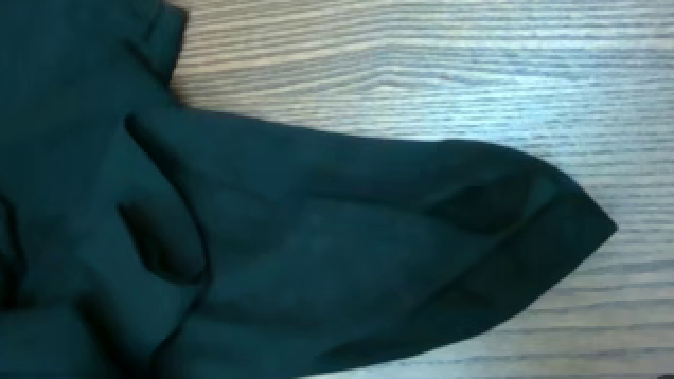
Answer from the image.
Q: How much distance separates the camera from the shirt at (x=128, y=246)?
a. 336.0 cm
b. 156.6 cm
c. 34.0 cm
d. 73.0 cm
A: c
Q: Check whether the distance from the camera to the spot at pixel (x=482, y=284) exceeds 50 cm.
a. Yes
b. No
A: b
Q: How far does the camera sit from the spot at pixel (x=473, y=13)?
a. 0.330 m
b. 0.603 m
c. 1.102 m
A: a
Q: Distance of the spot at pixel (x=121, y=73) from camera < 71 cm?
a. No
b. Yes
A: b
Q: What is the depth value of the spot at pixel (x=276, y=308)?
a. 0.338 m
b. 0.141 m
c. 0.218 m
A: a
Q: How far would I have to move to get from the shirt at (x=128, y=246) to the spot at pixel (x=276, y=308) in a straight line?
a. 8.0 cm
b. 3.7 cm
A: a
